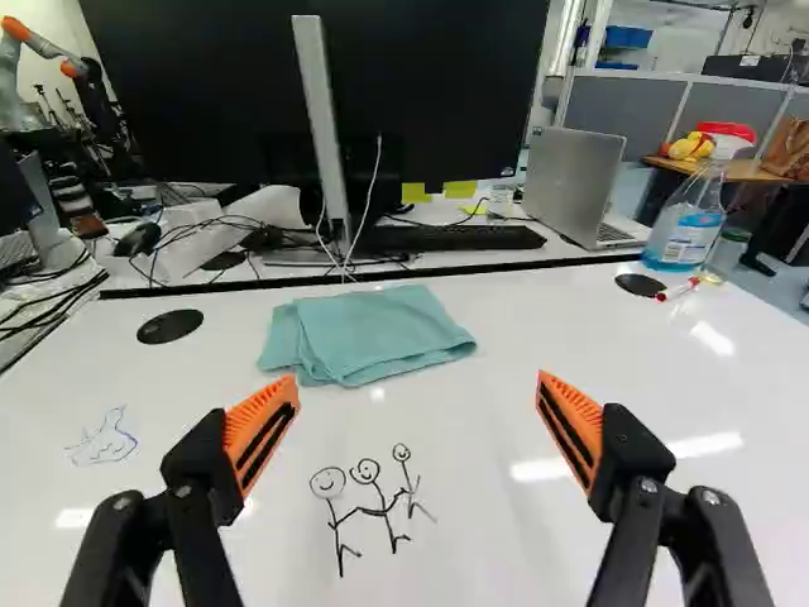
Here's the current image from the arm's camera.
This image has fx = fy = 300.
Operator: How far off is the spray bottle from whoever took this picture in mm? Just the number.
Robot: 563
Operator: How long is the blue-green cloth towel at its longest point in mm? Just the number.
Robot: 276
Operator: I want to know how far the keyboard @ x=383, y=239 is from the silver laptop @ x=574, y=165. I need it in mm. Just the number.
Robot: 465
Operator: What distance separates the blue-green cloth towel from the camera in mm? Just the number.
Robot: 415
Operator: How far does the blue-green cloth towel @ x=349, y=340 sit from the spray bottle @ x=689, y=221 in mm? Just the number.
Robot: 663
